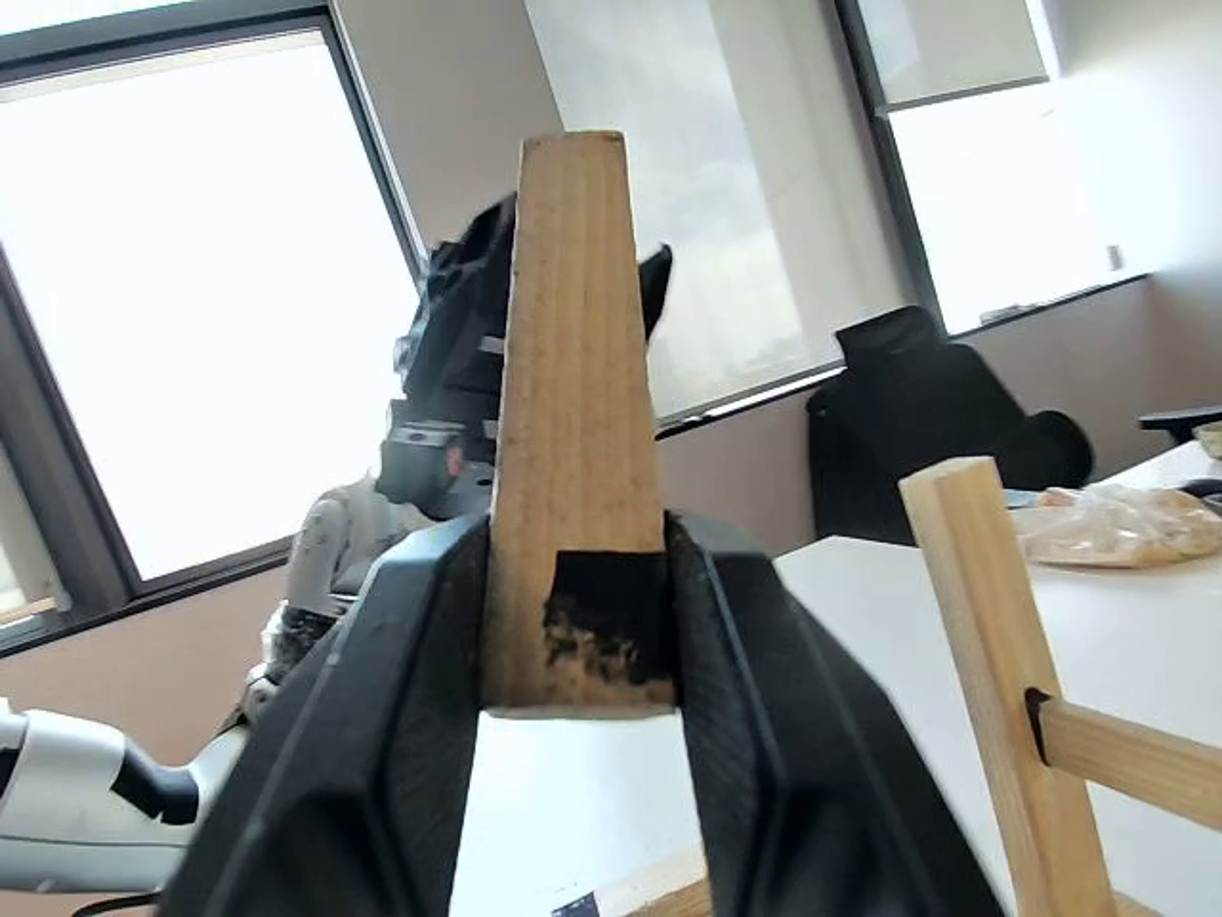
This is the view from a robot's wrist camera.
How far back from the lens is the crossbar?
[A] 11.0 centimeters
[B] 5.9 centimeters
A
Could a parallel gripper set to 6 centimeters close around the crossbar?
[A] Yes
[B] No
A
